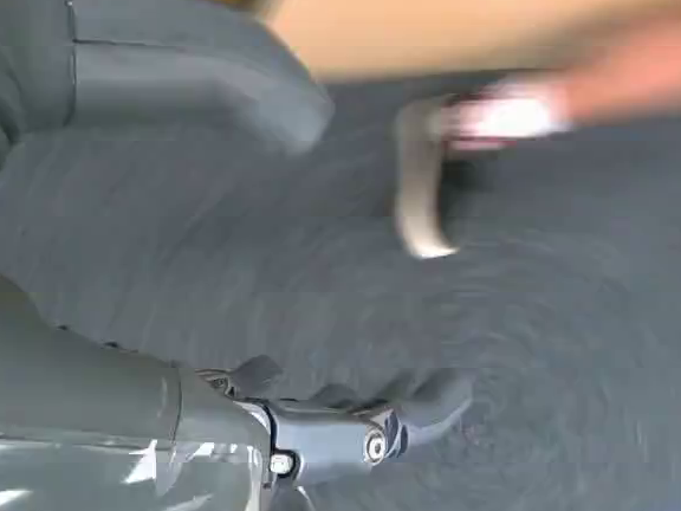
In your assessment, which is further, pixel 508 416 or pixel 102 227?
pixel 508 416

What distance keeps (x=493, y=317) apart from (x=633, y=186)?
1.479 ft

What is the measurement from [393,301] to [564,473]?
54.2cm

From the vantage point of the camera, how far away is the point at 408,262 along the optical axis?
3.342ft

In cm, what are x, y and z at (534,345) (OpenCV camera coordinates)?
(40.5, 18.9, 106.7)

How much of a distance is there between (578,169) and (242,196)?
0.718 m

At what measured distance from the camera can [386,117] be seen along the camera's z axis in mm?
974

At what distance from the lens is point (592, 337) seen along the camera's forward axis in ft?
3.635

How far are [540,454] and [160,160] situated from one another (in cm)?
94.5

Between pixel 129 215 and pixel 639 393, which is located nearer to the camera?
pixel 129 215

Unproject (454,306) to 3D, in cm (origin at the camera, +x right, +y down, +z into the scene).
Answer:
(23.5, 10.6, 105.6)

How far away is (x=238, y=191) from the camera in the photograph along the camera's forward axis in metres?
0.878

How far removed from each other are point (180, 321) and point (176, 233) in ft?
0.481

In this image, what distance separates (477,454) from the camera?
3.369ft

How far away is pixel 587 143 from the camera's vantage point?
1105 millimetres

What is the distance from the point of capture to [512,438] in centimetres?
104.9

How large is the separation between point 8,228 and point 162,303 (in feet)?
0.812

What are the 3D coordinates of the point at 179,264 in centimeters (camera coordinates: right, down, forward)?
(-26.8, 1.5, 84.8)

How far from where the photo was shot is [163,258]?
837mm

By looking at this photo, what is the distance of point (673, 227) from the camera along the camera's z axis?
1.178 meters
